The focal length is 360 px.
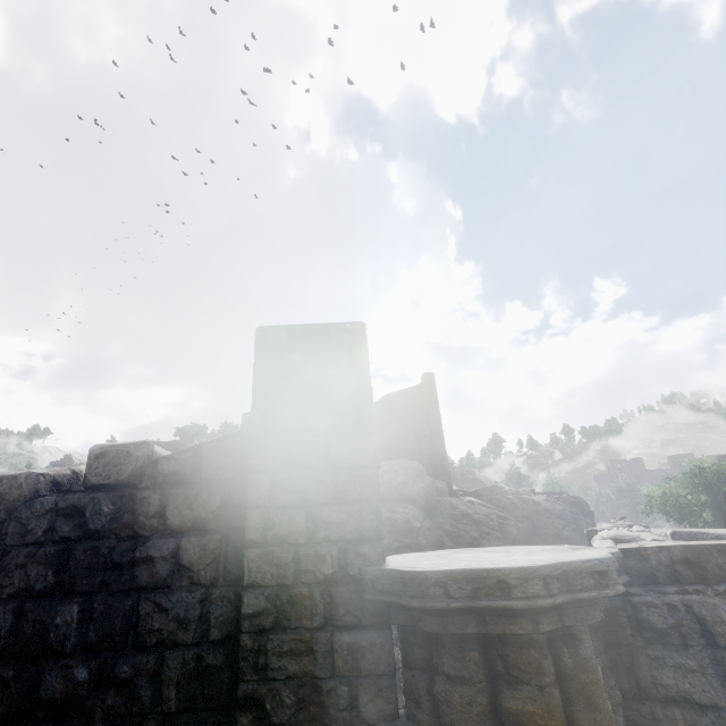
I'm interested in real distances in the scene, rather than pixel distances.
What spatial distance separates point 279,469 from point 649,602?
345cm

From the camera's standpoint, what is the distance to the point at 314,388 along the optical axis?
13.0 ft

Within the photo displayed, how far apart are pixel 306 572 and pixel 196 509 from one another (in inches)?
53.7

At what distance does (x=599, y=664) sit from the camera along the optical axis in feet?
9.00

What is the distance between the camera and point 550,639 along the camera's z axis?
8.87ft

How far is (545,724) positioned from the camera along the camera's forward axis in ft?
7.78

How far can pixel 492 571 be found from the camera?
8.28ft

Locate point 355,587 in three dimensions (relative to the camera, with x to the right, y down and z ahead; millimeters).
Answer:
(-66, 1994, 3230)

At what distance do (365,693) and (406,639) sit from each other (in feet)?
1.67

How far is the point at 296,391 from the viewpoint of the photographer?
3953 millimetres

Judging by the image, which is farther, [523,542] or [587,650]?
[523,542]

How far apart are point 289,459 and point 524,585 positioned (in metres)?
2.26

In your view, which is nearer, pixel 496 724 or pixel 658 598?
pixel 496 724

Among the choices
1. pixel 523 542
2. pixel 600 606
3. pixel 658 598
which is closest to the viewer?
pixel 600 606

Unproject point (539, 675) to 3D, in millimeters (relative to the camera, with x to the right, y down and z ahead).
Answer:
(1214, 2151, 2498)

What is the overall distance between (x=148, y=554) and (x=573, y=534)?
3750cm

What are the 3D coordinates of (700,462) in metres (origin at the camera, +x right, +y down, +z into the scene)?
(25.92, 7.62, 27.88)

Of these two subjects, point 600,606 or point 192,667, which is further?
point 192,667

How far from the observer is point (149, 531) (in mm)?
3707

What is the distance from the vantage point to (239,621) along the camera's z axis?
11.1 ft

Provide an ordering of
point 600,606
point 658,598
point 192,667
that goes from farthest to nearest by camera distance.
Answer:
point 192,667
point 658,598
point 600,606

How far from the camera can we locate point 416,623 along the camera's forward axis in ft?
9.33

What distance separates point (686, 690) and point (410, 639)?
214 centimetres
